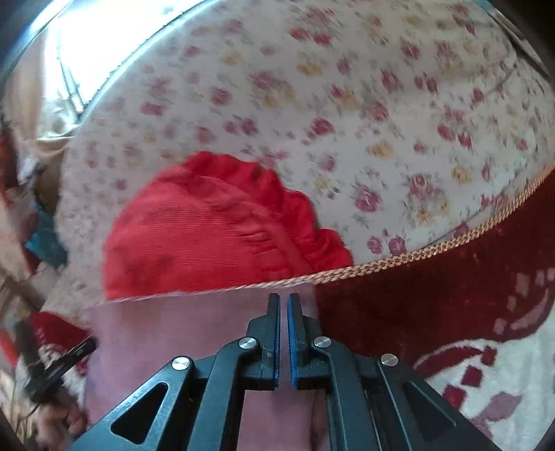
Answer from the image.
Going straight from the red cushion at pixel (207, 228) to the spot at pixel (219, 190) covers 4.2 cm.
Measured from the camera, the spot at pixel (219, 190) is 19.2 cm away.
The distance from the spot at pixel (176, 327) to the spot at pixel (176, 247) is 6.9 cm.
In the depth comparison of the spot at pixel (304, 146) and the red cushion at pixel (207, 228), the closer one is the red cushion at pixel (207, 228).
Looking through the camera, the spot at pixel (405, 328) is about 14.8 cm away.
